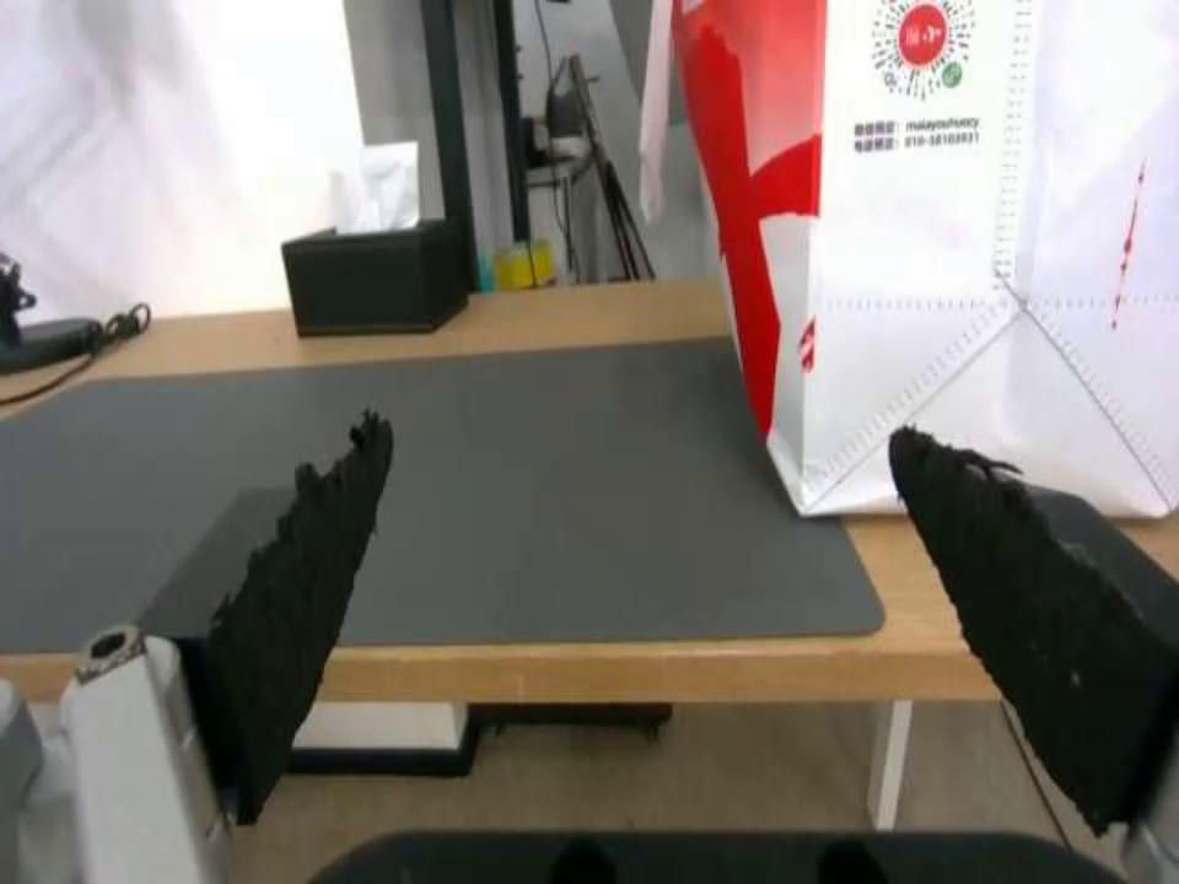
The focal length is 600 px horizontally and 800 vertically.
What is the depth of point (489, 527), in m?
0.397
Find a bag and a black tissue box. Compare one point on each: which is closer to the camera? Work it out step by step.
Bag: at (943, 176), depth ≈ 30.3 cm
Black tissue box: at (391, 280), depth ≈ 75.6 cm
Comparison: 30.3 < 75.6
Closer to the camera: bag
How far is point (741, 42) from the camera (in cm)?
34.4
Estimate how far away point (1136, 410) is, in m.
0.310
